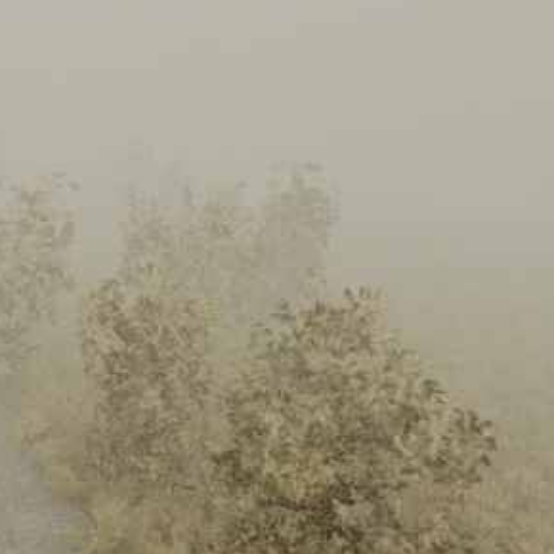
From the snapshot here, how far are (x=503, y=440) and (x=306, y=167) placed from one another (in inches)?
347

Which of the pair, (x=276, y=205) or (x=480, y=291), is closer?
(x=276, y=205)

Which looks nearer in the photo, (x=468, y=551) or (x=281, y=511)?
(x=281, y=511)

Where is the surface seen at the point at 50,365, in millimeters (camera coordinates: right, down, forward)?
(-5064, 1991, 12877)

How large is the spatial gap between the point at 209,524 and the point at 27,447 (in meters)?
3.32

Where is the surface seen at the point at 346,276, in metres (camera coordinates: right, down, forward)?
(2.51, 0.06, 25.44)

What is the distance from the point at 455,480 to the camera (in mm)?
8778

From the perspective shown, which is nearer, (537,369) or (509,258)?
(537,369)

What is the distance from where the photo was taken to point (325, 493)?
6416mm

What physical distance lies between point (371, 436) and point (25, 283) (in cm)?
744

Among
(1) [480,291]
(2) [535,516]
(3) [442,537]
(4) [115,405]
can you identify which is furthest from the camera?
(1) [480,291]

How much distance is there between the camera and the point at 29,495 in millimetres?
7978

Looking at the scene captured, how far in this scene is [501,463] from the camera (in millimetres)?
11867

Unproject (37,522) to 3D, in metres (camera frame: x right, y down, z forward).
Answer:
(-3.18, 3.29, 7.47)

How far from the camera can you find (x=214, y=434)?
11.2 metres

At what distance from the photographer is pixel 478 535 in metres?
10.1

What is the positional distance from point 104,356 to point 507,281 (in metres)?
22.3

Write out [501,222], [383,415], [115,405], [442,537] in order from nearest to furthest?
[383,415] → [115,405] → [442,537] → [501,222]

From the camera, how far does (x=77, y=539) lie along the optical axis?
23.7ft

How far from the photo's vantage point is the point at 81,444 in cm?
930

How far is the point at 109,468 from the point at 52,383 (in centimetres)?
397
